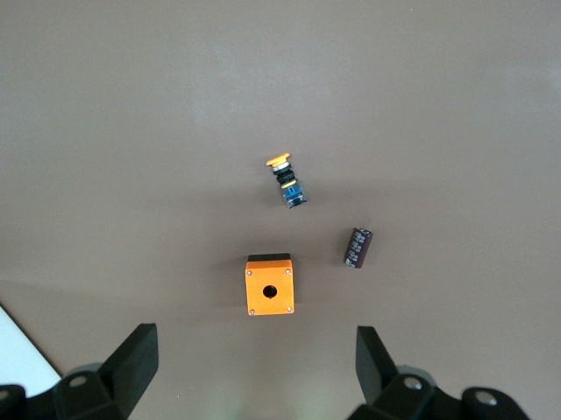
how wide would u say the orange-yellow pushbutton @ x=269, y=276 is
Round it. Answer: 3 inches.
